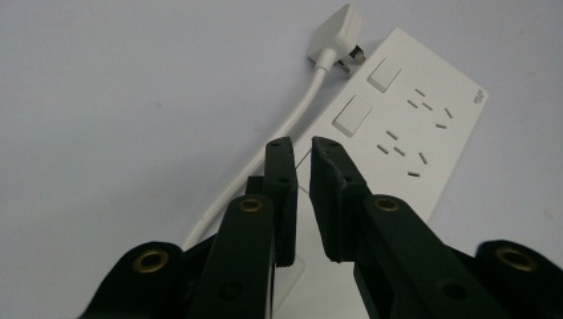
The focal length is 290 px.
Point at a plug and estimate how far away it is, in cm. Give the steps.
Location: (333, 47)
Edge pixels: (316, 63), (360, 28)
Size in the image = √((360 − 316)² + (63 − 28)²) = 56 px
Physical size ≈ 4.0 cm
Depth = focal length × physical size ÷ size in the image = 290 × 4.0 ÷ 56 = 20.7 cm
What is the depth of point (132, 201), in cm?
15.7
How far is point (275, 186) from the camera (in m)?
0.079
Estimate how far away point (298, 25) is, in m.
0.230
